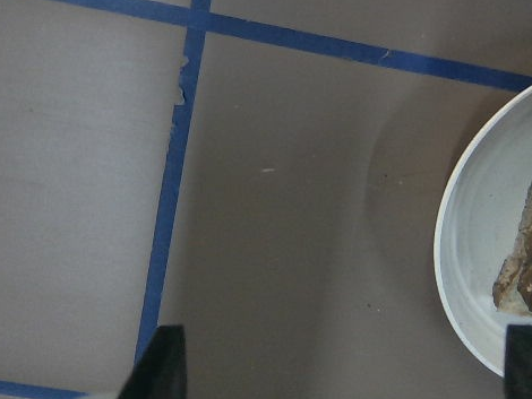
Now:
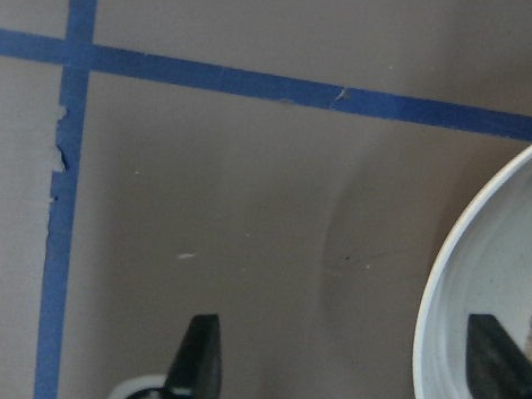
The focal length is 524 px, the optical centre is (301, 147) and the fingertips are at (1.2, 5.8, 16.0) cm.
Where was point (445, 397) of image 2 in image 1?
[454, 278]
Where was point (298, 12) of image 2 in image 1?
out of view
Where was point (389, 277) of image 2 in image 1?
[416, 191]
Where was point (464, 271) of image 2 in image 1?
[471, 187]
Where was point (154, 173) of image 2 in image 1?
[247, 108]
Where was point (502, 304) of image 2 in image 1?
[498, 213]
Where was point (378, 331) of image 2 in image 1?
[406, 232]
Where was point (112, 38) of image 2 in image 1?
[223, 9]
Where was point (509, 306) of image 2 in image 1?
[503, 215]
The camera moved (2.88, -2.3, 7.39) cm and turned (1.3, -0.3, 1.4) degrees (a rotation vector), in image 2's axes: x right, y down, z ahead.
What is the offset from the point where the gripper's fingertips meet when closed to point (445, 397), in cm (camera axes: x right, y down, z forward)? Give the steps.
Match in image 1: (454, 278)
Lens distortion: small
With the camera's turn undone = (454, 278) rotated by (-1.3, 0.3, -1.4) degrees = (461, 287)
Parallax in y = 287 - 397 = -110 px
Pixels from centre = 287 - 147 = 140 px
Depth = (focal length * move down - pixels from centre * move ahead) / parallax = (524 * (-2.3) - 140 * 7.39) / (-110) = (-1205.2 - 1034.6) / (-110) = -2239.8 / (-110) = 20.4 cm
Right of the camera = (x - centre x) * depth / focal length = (445 - 301) * 20.4 / 524 = 5.6 cm
Down from the camera = (y - centre y) * depth / focal length = (397 - 147) * 20.4 / 524 = 9.7 cm
From the fingertips = (right, down, depth) - fingertips = (5.6, 9.7, 20.4) - (1.2, 5.8, 16.0) = (4.4, 3.9, 4.4) cm
Between the fingers? no
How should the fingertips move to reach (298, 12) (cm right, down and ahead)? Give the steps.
Match in image 1: out of view, so can't triangulate
Estimated depth: about 18.7 cm
Right of the camera = (x - centre x) * depth / focal length = (298 - 301) * 18.7 / 524 = -0.1 cm
Down from the camera = (y - centre y) * depth / focal length = (12 - 147) * 18.7 / 524 = -4.8 cm
From the fingertips = (right, down, depth) - fingertips = (-0.1, -4.8, 18.7) - (1.2, 5.8, 16.0) = (-1.3, -10.6, 2.7) cm
Between the fingers? no
